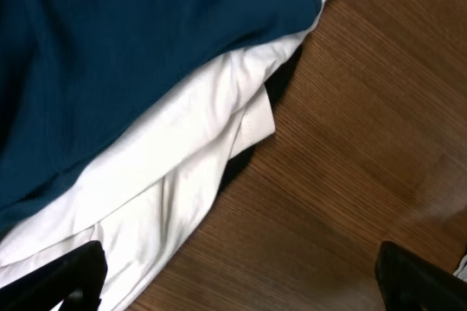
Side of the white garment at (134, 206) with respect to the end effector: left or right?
left

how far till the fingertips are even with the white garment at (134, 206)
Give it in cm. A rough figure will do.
approximately 6 cm

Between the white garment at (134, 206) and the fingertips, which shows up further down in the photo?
the fingertips

